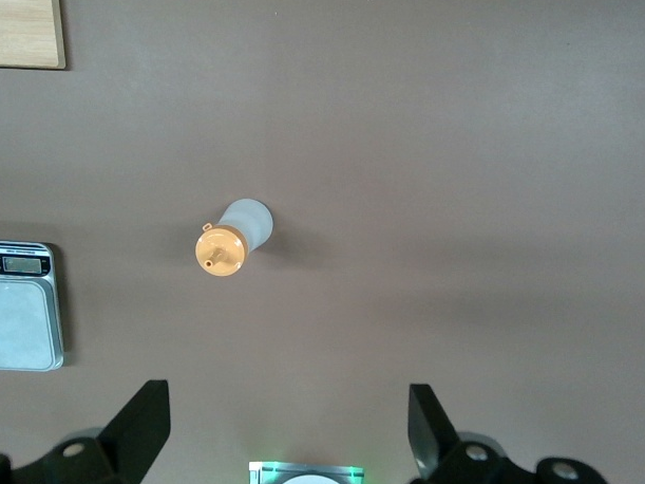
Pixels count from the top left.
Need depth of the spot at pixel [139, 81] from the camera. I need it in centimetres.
54.1
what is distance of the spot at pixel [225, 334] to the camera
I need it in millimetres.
632
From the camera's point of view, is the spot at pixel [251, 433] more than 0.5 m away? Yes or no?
Yes.
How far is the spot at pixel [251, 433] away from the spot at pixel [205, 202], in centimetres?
39.2
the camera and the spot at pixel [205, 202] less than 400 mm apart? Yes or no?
No.
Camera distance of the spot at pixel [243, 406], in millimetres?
664
